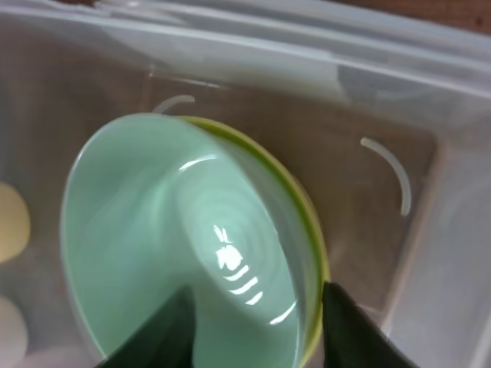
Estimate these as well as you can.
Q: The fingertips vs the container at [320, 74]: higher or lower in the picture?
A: The fingertips are lower in the picture.
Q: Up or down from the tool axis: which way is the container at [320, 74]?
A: Move up.
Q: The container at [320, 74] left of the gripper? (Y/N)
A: N
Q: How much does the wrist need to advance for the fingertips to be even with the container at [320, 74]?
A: That'd be 94 millimeters.
